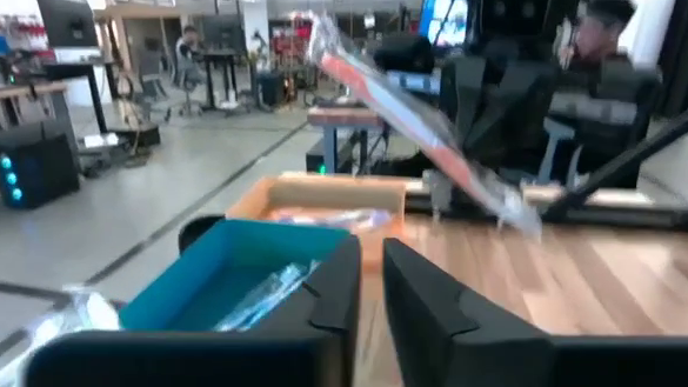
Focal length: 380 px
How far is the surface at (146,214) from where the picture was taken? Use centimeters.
Somewhere near 270.9 cm.

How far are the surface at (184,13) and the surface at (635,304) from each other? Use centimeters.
578.9 cm

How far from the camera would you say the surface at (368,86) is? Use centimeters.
Looks like 18.5 cm.

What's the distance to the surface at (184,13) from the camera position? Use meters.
5.026 m from the camera.

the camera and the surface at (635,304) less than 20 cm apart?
No.

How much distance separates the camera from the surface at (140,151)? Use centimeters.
Estimated at 416.0 cm.

